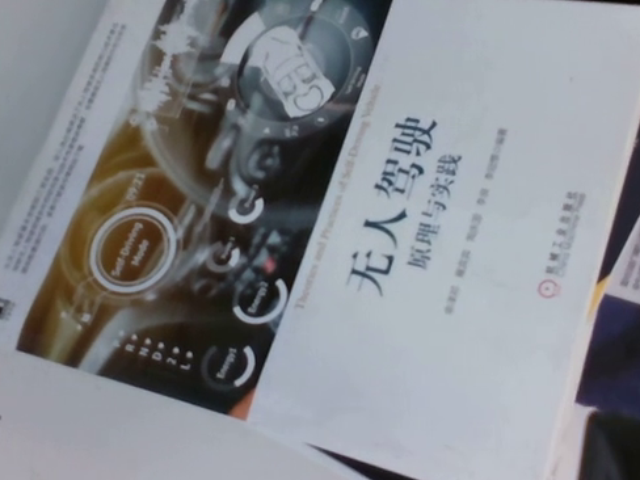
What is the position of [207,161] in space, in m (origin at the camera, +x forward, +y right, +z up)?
(0.341, -0.048, 0.033)

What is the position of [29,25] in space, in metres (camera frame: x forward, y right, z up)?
(0.522, -0.187, 0.138)

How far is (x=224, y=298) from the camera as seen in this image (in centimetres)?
31.4

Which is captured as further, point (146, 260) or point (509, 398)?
point (146, 260)

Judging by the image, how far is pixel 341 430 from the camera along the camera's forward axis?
28.2 cm

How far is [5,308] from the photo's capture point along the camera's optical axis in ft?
1.121

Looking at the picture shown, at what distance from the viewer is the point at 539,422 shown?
0.862 ft

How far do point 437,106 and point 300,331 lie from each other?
0.343ft

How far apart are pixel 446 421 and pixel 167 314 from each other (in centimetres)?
11.9

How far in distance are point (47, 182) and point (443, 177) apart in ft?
0.589

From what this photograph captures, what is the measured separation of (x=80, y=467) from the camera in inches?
15.90

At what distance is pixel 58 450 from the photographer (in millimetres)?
411

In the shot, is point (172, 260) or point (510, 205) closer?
point (510, 205)

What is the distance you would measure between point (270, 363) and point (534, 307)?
0.323 feet

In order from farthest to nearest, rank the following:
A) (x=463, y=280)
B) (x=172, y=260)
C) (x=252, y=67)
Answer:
1. (x=252, y=67)
2. (x=172, y=260)
3. (x=463, y=280)

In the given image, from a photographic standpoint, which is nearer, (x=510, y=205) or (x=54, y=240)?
(x=510, y=205)

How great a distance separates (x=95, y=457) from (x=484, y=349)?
0.224 metres

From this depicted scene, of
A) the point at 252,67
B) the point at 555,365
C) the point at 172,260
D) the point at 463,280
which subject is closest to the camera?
the point at 555,365

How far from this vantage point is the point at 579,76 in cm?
30.4

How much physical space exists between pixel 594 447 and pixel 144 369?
22.8 cm

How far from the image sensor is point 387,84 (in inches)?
12.94

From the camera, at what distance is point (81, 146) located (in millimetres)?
365

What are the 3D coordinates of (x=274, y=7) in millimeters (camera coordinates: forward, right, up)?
(362, -20, 105)
